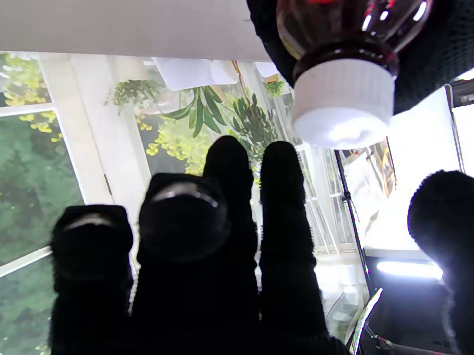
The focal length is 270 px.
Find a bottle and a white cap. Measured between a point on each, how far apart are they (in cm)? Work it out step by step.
Bottle: pixel (344, 36), depth: about 8.8 cm
White cap: pixel (344, 89), depth: about 8.2 cm
Gap across the image: about 2.0 cm
Depth gap = 8.8 - 8.2 = 0.6 cm
Distance = sqrt(gap across the image^2 + depth gap^2) = sqrt(2.0^2 + 0.6^2) = 2.1 cm
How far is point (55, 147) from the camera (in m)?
0.421
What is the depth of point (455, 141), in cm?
286.7
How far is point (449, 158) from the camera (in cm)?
286.9
